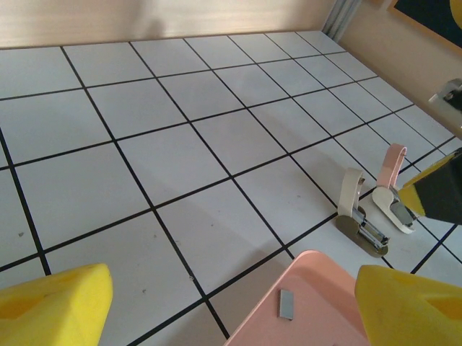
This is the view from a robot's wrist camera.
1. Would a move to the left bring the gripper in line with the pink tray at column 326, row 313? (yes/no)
no
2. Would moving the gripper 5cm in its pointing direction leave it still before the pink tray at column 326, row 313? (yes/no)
yes
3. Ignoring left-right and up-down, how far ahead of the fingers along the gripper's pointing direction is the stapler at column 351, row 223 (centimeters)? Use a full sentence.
In the pointing direction, the distance still to close between the jaws and the stapler at column 351, row 223 is 19.3cm.
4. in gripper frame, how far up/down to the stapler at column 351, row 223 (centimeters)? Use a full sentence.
The up/down offset of the stapler at column 351, row 223 from the tool axis, in the gripper's own frame, is 11.8cm down.
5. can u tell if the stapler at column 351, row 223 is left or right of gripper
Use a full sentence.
The stapler at column 351, row 223 is positioned to the gripper's right.
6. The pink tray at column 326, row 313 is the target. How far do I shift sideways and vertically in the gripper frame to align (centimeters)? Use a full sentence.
The alignment correction needed for the pink tray at column 326, row 313 in the end effector's frame is 8.8cm to the right and 16.1cm down.
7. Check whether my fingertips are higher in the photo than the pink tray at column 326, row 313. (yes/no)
Yes.
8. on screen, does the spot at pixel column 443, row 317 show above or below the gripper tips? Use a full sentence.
The spot at pixel column 443, row 317 appears below the gripper tips in the image.
